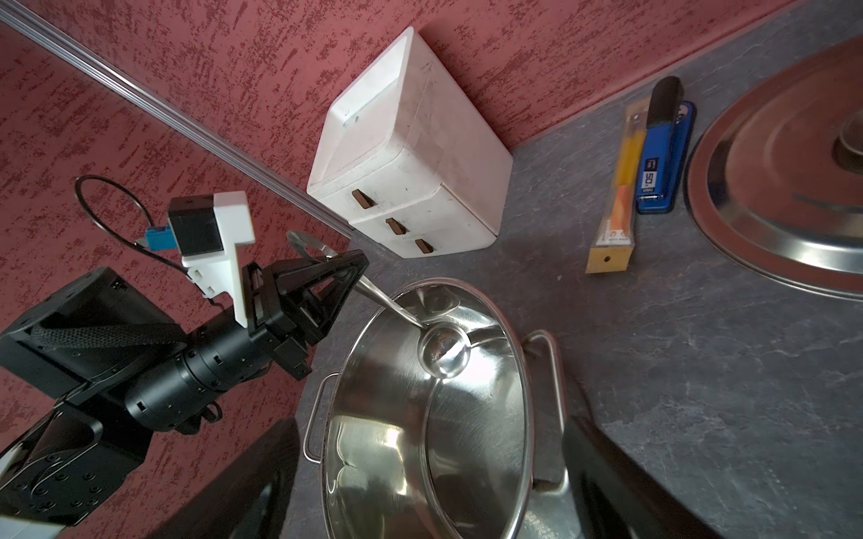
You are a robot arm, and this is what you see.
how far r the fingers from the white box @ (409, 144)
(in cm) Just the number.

36.4

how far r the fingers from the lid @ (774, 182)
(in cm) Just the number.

40.7

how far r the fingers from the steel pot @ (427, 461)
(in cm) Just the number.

39.6

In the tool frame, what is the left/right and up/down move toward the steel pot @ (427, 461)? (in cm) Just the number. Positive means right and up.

(-0.1, -33.9)

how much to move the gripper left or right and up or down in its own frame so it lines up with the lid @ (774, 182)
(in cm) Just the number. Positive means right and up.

(33.3, 2.3)

